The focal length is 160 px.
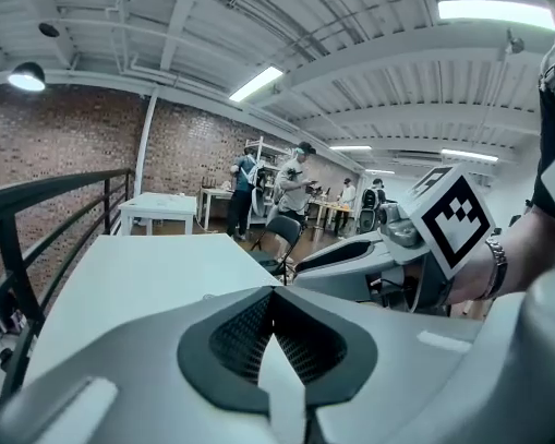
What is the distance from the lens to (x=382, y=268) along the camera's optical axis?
12.1 cm

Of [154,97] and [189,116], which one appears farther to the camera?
[189,116]

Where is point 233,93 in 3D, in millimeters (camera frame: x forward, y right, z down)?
(2072, -674, -1993)

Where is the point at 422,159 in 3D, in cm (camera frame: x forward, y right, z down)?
(372.3, 426.9, -173.3)

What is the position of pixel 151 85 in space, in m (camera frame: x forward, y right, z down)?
(1.790, -2.128, -2.253)

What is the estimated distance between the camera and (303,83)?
193.9 centimetres

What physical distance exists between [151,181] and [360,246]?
3428mm

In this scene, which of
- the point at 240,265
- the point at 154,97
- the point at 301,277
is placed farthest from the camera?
the point at 154,97

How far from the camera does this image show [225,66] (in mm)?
1980

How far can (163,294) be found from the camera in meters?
0.350

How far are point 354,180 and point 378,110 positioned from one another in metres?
2.822

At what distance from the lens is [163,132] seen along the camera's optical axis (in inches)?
93.00

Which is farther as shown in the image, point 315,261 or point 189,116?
point 189,116

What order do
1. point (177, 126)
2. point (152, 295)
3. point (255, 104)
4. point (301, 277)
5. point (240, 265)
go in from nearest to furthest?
point (301, 277)
point (152, 295)
point (240, 265)
point (177, 126)
point (255, 104)

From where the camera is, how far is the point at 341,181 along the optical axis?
16.642ft

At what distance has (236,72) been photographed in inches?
85.75

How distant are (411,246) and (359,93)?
3409 millimetres

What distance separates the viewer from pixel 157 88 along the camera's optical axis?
74.30 inches

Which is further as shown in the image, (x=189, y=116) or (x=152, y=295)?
(x=189, y=116)

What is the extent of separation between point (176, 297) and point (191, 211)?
37.75 inches

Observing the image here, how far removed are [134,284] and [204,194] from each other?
3.234 meters

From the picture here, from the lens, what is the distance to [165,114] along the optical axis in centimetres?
226.3

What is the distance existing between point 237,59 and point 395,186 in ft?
17.553
